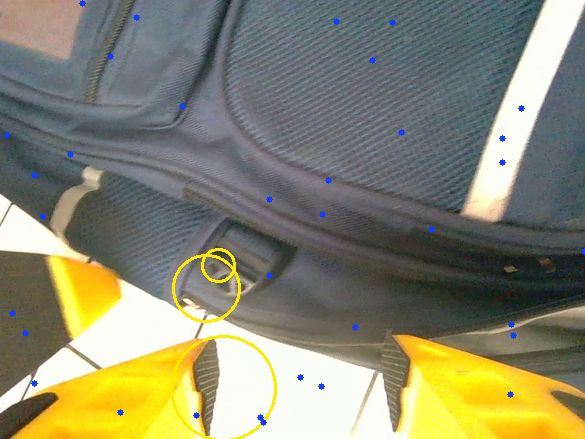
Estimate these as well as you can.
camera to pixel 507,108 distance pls 96 mm
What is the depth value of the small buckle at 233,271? 153 mm
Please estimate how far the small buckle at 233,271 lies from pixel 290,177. 57 mm
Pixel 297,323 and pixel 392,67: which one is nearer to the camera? pixel 392,67
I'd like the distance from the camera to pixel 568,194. 93 mm
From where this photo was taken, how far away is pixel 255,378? 195 mm
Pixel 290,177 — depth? 116 mm
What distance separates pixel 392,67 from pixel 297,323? 103 mm
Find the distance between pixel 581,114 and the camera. 91 mm
